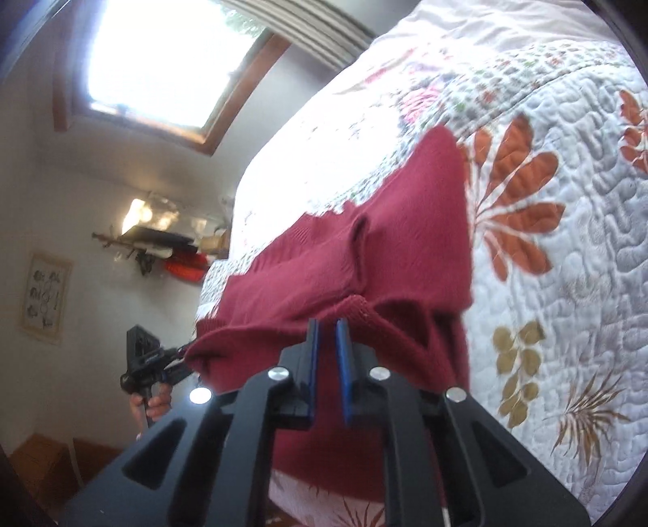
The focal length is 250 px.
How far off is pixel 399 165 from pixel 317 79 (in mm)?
1632

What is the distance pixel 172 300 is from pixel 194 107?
1.935m

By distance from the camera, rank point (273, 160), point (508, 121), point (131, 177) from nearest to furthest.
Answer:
point (508, 121), point (273, 160), point (131, 177)

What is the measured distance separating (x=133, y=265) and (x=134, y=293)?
28.6 centimetres

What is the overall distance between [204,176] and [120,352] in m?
2.018

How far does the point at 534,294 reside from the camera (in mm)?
145

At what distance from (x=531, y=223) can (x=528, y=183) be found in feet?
0.115

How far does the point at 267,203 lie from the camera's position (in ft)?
3.586

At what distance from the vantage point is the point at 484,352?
0.495ft

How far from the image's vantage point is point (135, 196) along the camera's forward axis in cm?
218.3

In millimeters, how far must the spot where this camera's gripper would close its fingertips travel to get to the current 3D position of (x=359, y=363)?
39

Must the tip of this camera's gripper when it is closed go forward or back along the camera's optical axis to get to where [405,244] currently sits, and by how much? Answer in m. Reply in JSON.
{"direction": "forward", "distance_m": 0.049}

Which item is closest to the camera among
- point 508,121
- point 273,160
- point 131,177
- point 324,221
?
point 508,121

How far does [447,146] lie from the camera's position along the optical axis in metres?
0.174

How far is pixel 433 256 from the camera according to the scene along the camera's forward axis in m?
0.154

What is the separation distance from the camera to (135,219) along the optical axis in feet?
7.059

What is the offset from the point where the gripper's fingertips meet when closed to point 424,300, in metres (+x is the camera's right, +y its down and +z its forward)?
(0.062, -0.015, 0.018)

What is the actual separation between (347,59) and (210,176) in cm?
178.5

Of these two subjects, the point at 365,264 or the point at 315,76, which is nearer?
the point at 365,264

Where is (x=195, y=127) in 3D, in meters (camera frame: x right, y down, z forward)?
(-1.226, -1.312, 1.849)

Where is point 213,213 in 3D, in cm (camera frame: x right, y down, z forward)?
(-139.5, -66.2, 282.3)

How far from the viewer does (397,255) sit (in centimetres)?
18.3

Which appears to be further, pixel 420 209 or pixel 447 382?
pixel 420 209

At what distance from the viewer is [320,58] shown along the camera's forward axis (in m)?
1.143

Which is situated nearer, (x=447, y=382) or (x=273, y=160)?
(x=447, y=382)

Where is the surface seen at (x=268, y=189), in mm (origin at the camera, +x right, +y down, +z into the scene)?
(-267, -364, 1113)

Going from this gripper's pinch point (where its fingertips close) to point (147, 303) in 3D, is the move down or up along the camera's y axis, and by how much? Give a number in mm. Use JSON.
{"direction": "down", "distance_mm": 345}
